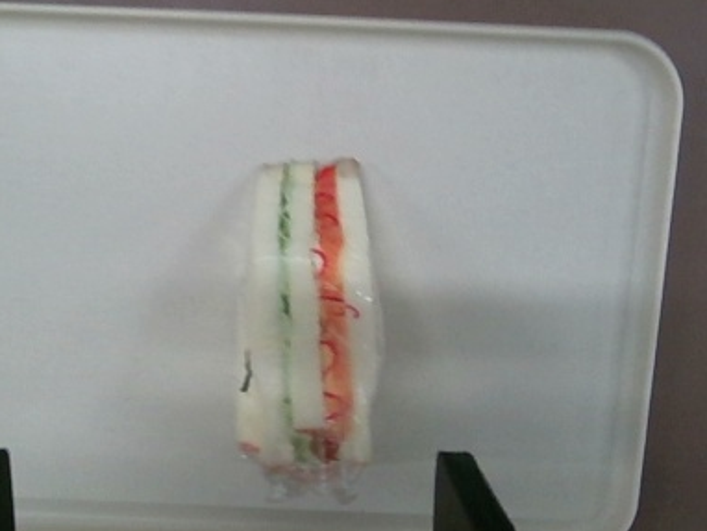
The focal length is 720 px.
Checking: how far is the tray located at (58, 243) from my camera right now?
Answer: 34.0 centimetres
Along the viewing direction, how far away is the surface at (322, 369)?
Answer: 29.0 centimetres
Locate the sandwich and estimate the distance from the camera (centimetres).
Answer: (313, 322), 28.8 centimetres
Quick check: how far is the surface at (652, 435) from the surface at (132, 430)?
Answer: 26.4 centimetres
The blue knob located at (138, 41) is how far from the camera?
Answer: The camera can't see the blue knob from here.
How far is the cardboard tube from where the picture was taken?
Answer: I don't see the cardboard tube anywhere in the frame.
